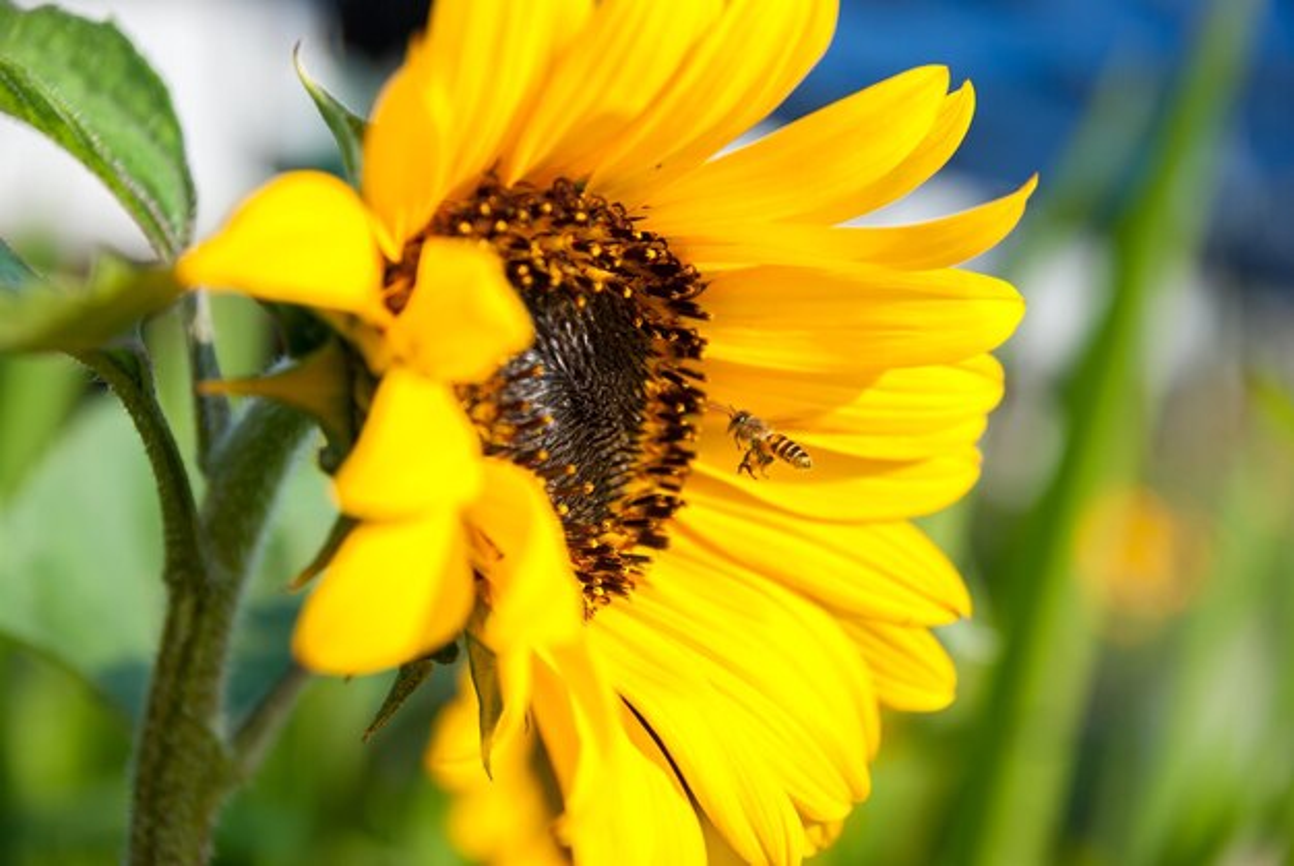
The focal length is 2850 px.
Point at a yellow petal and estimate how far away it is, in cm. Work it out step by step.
Location: (854, 319)
Edge pixels: (701, 327), (1020, 315)
Apparent size = √((1020 - 701)² + (327 - 315)²) = 319 px
Physical size ≈ 4.0 cm
Distance from the camera = focal length · physical size / apparent size = 2850 · 4.0 / 319 = 35.7 cm
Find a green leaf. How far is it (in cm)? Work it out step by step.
Location: (484, 693)
Edge pixels: (470, 631), (493, 778)
Apparent size = √((493 - 470)² + (778 - 631)²) = 149 px
Physical size ≈ 1.7 cm
Distance from the camera = focal length · physical size / apparent size = 2850 · 1.7 / 149 = 32.5 cm
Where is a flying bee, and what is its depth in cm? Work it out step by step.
Location: (763, 443)
Edge pixels: (720, 408), (809, 468)
Apparent size = √((809 - 720)² + (468 - 408)²) = 107 px
Physical size ≈ 1.4 cm
Distance from the camera = focal length · physical size / apparent size = 2850 · 1.4 / 107 = 37.3 cm
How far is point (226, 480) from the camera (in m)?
0.33
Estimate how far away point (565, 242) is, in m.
0.36
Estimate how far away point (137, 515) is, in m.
0.45
